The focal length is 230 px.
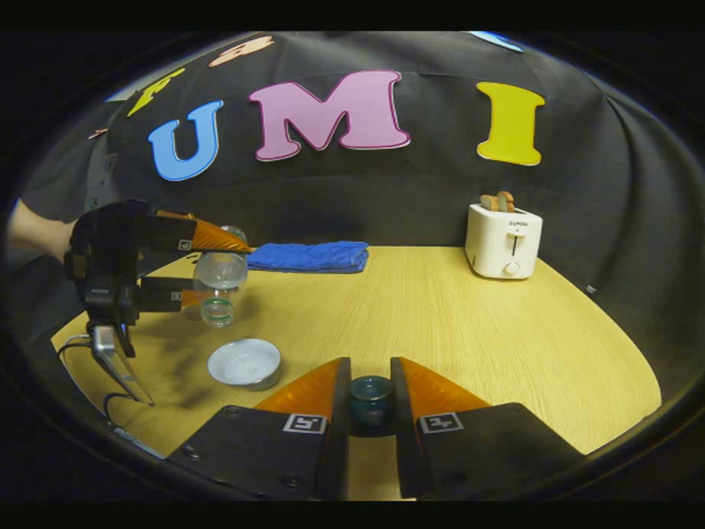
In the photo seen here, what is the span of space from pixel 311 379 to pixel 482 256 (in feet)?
1.352

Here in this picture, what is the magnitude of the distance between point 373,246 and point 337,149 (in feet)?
1.038

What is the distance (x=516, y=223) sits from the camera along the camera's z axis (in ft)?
1.116

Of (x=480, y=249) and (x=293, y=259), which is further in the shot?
(x=293, y=259)

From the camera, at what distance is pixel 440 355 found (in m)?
0.241

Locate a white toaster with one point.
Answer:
(504, 240)

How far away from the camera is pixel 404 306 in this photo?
0.353 m

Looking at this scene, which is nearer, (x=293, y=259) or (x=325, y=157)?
(x=325, y=157)

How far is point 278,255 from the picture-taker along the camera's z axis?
592 mm

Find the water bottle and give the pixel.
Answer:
(219, 278)

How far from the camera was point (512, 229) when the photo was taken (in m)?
0.350

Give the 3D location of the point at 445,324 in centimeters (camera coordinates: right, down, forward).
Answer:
(13.0, 9.4, 29.9)

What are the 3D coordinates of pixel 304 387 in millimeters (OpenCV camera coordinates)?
(-26, 69, 99)

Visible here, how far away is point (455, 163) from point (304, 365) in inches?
21.31

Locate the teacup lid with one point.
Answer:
[370,395]

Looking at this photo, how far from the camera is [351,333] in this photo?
0.301 meters

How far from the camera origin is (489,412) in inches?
2.24

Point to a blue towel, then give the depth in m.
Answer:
(308, 256), 0.578 m

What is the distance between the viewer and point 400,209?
56.1 centimetres

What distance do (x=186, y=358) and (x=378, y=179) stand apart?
21.94 inches

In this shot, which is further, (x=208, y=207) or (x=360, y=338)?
(x=208, y=207)
